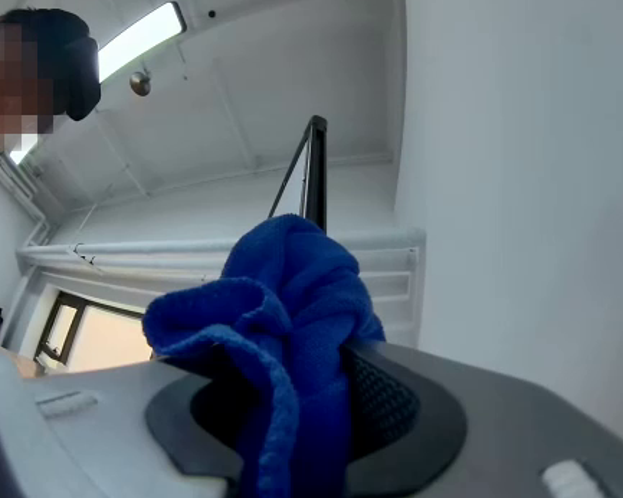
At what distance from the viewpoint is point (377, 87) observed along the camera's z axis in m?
1.46

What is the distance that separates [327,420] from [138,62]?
2.48 m

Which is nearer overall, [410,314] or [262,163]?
[410,314]

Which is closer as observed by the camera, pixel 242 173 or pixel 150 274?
pixel 150 274

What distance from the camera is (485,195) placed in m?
0.44

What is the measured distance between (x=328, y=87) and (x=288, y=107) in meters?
0.38

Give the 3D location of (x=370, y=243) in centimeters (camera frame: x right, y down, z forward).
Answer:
(25.5, -2.0, 92.7)

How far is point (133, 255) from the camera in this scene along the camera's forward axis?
4.003 feet

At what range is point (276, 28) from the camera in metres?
1.11

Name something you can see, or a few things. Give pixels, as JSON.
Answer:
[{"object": "blue cloth", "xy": [276, 337]}]

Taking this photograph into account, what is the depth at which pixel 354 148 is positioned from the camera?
192.2cm

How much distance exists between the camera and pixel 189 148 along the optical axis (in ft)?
6.40

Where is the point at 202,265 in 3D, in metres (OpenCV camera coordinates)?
(-0.680, 0.111, 1.274)

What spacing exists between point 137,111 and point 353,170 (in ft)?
7.28

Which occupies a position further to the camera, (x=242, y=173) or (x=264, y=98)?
(x=242, y=173)

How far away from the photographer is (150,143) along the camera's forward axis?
1863mm

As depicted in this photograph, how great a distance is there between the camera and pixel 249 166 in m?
2.07

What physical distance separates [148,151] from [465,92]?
9.123 ft
